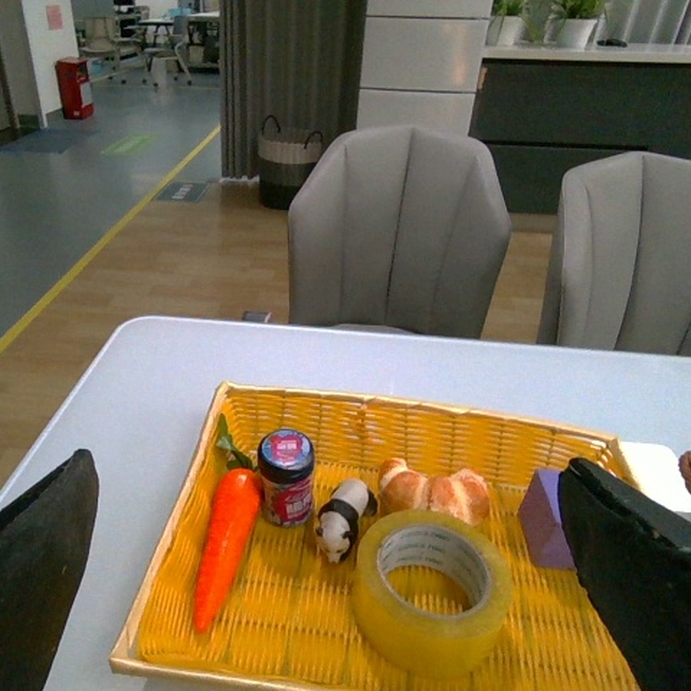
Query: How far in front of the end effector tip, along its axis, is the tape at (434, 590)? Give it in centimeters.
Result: Still 22 centimeters.
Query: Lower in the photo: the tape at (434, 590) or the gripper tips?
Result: The tape at (434, 590) is lower in the photo.
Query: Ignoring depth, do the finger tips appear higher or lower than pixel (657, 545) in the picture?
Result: In the picture, the finger tips appear higher than pixel (657, 545).
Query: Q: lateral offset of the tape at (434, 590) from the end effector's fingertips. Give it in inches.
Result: 5 inches to the right to line up with the tape at (434, 590).
